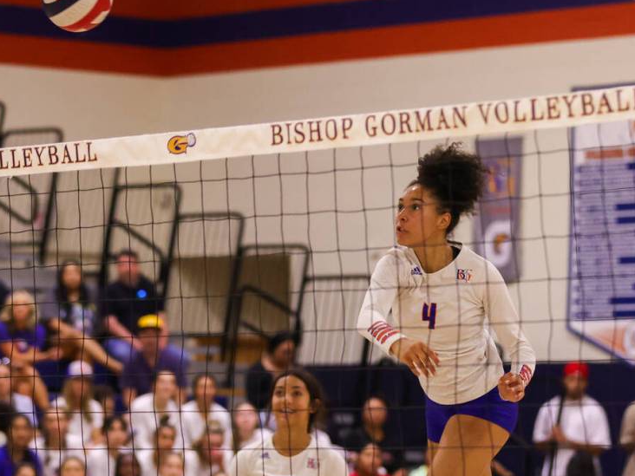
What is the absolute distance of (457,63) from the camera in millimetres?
19715

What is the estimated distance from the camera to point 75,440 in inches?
564

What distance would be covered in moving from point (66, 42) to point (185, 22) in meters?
1.53

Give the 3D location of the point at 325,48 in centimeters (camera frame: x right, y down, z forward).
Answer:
(8, -194, 2089)

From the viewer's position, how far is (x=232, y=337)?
64.4 feet

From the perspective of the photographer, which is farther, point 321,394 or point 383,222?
point 383,222

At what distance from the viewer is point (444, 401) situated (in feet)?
26.5

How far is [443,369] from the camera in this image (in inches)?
315

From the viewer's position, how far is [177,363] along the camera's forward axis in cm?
1642

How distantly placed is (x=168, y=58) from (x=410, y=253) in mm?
14375

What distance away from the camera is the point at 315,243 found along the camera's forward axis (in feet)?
66.6

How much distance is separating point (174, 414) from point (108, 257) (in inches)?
169

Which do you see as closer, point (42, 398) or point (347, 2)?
point (42, 398)

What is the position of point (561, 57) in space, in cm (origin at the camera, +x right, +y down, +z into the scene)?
(226, -167, 1892)

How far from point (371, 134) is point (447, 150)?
59cm

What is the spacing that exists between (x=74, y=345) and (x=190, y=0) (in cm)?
693

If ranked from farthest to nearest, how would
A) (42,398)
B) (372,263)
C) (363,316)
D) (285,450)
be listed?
(372,263) > (42,398) > (285,450) > (363,316)

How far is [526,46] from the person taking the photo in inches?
757

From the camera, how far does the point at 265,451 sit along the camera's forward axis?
9.29 m

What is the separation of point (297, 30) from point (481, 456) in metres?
13.6

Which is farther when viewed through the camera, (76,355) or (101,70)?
(101,70)

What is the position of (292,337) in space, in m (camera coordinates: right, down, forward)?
(-0.22, 0.88, 18.02)

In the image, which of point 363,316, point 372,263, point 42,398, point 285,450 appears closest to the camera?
point 363,316
